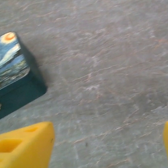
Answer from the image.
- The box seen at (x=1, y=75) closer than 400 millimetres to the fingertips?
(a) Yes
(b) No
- (a)
